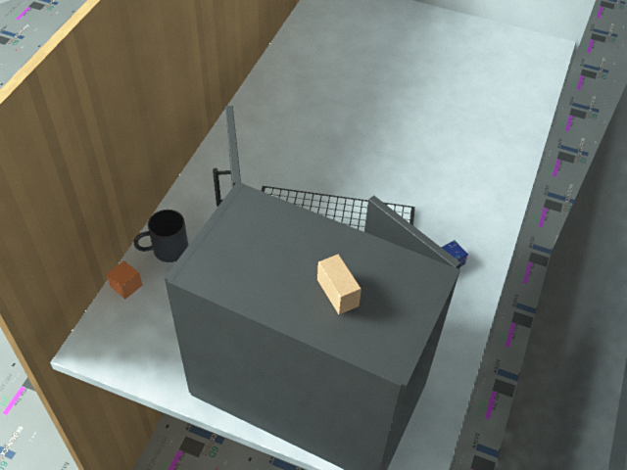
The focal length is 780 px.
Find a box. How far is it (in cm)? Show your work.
Position in the image: (338, 284)
Edge pixels: (324, 259), (353, 308)
Size in pixels = √((353 − 324)² + (308 − 259)²) = 57 px
Actual size ≈ 8.5 cm
Distance = focal length × actual size ÷ size in pixels = 780 × 8.5 ÷ 57 = 116.3 cm
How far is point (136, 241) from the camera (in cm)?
164.7
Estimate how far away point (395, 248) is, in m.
1.25
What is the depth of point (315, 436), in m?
1.36
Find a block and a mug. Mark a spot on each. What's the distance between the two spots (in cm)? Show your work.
Block: at (124, 279), depth ≈ 160.3 cm
Mug: at (165, 228), depth ≈ 171.4 cm
Difference across the image ≈ 12.2 cm
Depth difference = 171.4 − 160.3 = 11.1 cm
Distance = √(difference across the image² + depth difference²) = √(12.2² + 11.1²) = 16.5 cm
